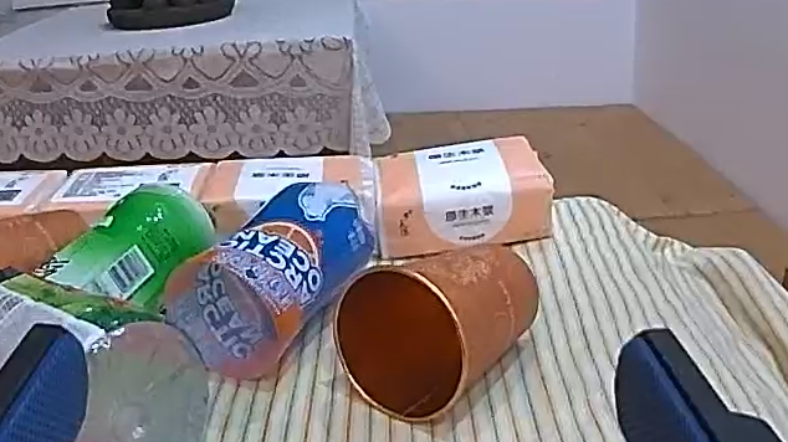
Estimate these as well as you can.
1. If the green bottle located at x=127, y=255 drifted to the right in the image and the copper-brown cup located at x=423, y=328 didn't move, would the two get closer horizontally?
Yes.
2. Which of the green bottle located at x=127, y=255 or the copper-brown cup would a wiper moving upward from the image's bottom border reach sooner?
The copper-brown cup.
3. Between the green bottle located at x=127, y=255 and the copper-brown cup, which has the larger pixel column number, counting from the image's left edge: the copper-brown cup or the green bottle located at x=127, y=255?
The copper-brown cup.
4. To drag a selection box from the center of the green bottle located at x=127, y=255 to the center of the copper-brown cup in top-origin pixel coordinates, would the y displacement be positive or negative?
Positive.
